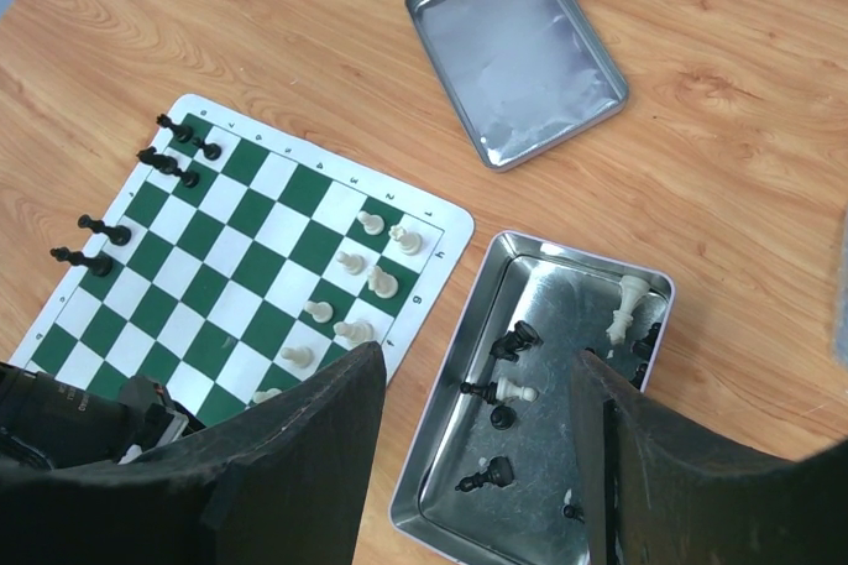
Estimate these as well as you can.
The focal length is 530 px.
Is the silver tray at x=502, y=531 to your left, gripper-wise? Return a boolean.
False

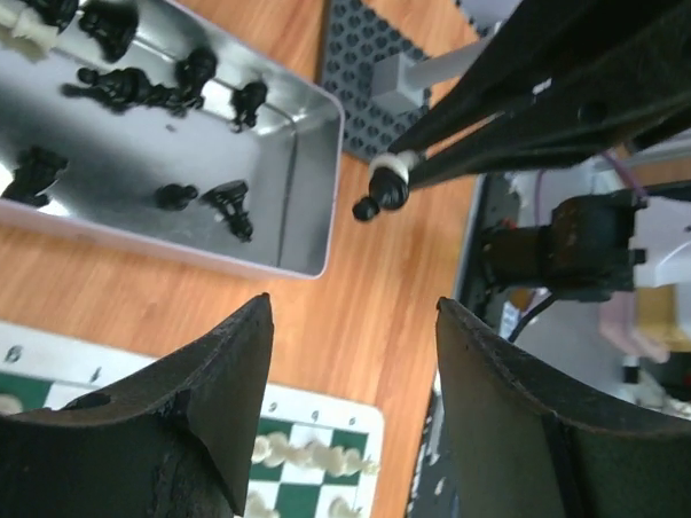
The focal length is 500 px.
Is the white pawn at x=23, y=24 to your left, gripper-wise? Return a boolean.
True

